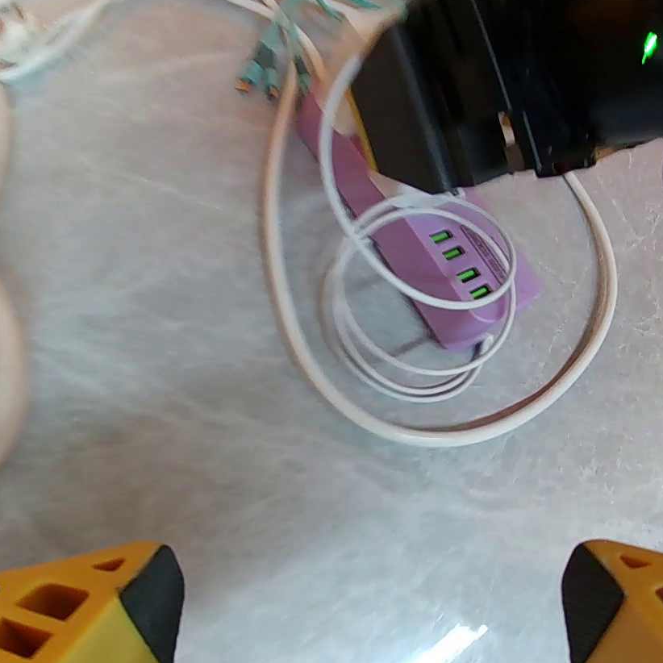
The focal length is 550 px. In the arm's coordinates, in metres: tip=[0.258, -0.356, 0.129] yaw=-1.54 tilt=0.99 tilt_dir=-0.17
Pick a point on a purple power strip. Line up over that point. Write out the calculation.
Purple power strip: at (406, 245)
Spot straight below the gripper: (238, 552)
Gap right in the picture ≈ 0.063 m
Gap up in the picture ≈ 0.132 m
Picture right, in the arm's axes = (cos(yaw), sin(yaw)) = (cos(-1.54), sin(-1.54)) = (0.031, -1.000)
Picture up, in the arm's axes = (-sin(yaw), cos(yaw)) = (1.000, 0.031)
Move = gap right × picture right + gap up × picture up = 0.063 × (0.031, -1.000) + 0.132 × (1.000, 0.031) = (0.134, -0.059) m
New position = tip + move = (0.258, -0.356) + (0.134, -0.059) = (0.392, -0.415) m
Distance to move = √(0.134² + (-0.059)²) = 0.146 m
Lined up already (within 0.02 m)? 0.146 ≥ 0.02, so no
